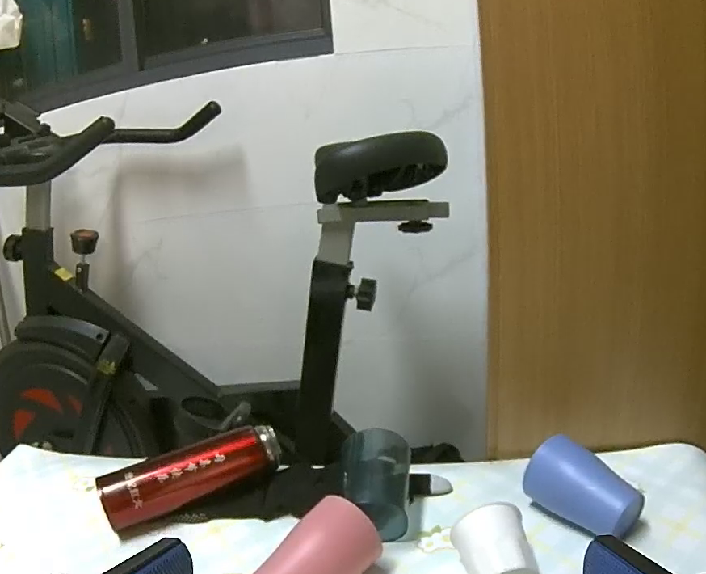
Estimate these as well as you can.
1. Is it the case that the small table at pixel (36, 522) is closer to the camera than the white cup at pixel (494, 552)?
no
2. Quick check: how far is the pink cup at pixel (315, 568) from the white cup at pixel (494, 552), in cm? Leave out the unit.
12.2
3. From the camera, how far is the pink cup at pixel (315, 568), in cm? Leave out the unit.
37.2
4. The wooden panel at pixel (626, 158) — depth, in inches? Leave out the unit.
18.7
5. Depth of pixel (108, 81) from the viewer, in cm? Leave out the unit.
119.0
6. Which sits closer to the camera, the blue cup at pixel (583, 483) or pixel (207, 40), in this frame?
blue cup at pixel (583, 483)
